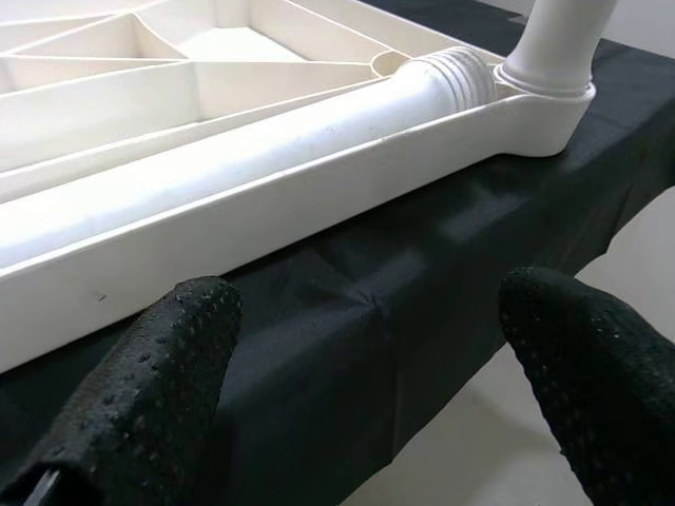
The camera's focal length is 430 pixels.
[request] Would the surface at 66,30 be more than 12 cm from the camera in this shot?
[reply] Yes.
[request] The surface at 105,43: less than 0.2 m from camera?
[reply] No.
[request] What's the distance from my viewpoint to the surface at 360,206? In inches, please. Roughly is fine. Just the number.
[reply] 7
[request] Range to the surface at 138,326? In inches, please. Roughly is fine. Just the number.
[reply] 3
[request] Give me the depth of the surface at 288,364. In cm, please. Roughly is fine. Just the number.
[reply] 14
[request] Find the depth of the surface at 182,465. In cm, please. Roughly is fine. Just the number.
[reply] 7
